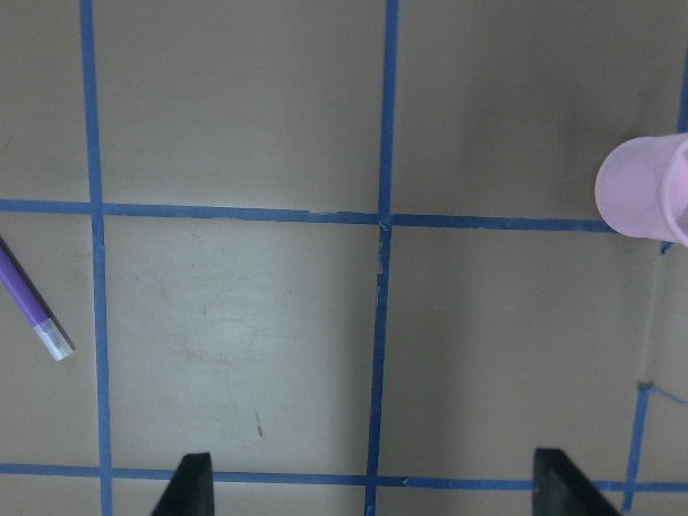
**Question:** Imagine showing someone this image flipped left-to-right; which object would they see farther left, the cup at (641, 186) or the purple pen at (0, 260)?
**Answer:** the cup

**Question:** Suppose the purple pen at (0, 260) gets nudged to the right in the picture; would it end up more centred?
**Answer:** yes

**Question:** From the camera's perspective, should a hand pushing the cup at (641, 186) sideways away from the gripper start on its left or right side?
**Answer:** left

